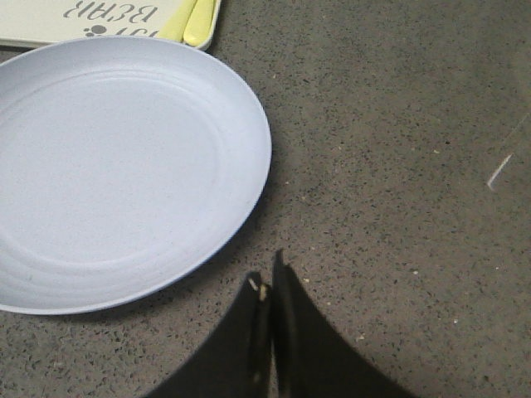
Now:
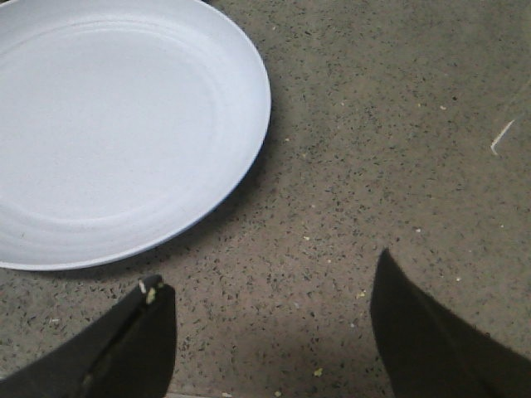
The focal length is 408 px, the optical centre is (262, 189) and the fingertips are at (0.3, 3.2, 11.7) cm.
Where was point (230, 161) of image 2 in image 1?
[232, 204]
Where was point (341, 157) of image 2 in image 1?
[339, 199]
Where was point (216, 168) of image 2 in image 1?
[218, 212]
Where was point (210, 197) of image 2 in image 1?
[212, 241]
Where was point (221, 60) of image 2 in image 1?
[223, 107]
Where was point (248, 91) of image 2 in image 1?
[249, 137]
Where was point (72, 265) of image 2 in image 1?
[79, 310]
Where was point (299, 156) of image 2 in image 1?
[299, 198]
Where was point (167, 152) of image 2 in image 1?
[171, 196]
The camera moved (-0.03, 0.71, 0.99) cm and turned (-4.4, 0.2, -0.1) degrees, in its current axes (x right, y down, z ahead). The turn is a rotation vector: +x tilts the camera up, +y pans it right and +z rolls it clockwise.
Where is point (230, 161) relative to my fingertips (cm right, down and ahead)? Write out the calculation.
Same point in image 1: (232, 204)
Lens distortion: small
Without the rotation = (232, 204) rotated by (4.4, -0.2, 0.1) degrees = (231, 173)
Parallax in y = 173 - 161 = 12 px
Pixels from centre = 173 - 189 = -16 px
Depth = (focal length × move down - pixels from centre × move ahead) / parallax = (408 × 0.71 - (-16) × 0.99) / 12 = (289.68 - (-15.84)) / 12 = 305.52 / 12 = 25.5 cm
Right of the camera = (x - centre x) × depth / focal length = (230 - 262) × 25.5 / 408 = -2.0 cm
Down from the camera = (y - centre y) × depth / focal length = (161 - 189) × 25.5 / 408 = -1.8 cm
From the fingertips = (right, down, depth) - fingertips = (-2.0, -1.8, 25.5) - (0.3, 3.2, 11.7) = (-2.3, -5.0, 13.8) cm
Would closing now pinch that exact spot? no
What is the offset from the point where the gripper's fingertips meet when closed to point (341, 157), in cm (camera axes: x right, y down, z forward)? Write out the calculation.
Same point in image 1: (339, 199)
Lens distortion: small
Without the rotation = (339, 199) rotated by (4.4, -0.2, 0.1) degrees = (338, 168)
Parallax in y = 168 - 157 = 11 px
Pixels from centre = 168 - 189 = -21 px
Depth = (focal length × move down - pixels from centre × move ahead) / parallax = (408 × 0.71 - (-21) × 0.99) / 11 = (289.68 - (-20.79)) / 11 = 310.47 / 11 = 28.2 cm
Right of the camera = (x - centre x) × depth / focal length = (341 - 262) × 28.2 / 408 = 5.5 cm
Down from the camera = (y - centre y) × depth / focal length = (157 - 189) × 28.2 / 408 = -2.2 cm
From the fingertips = (right, down, depth) - fingertips = (5.5, -2.2, 28.2) - (0.3, 3.2, 11.7) = (5.2, -5.4, 16.5) cm
Would closing now pinch that exact spot? no
